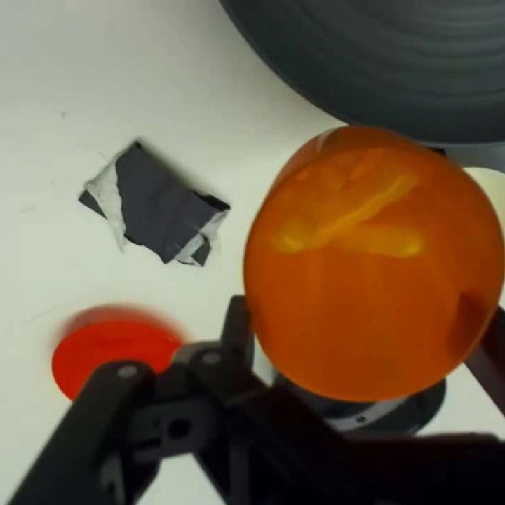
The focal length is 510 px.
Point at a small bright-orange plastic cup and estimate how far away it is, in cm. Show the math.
Location: (375, 261)
Opposite edges: (258, 214), (485, 328)
Size in the image = √((485 − 258)² + (328 − 214)²) = 254 px
Real size ≈ 7.1 cm
Depth = focal length × real size / size in the image = 510 × 7.1 / 254 = 14.3 cm
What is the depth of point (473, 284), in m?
0.148
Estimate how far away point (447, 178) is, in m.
0.138
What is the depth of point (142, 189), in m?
0.276
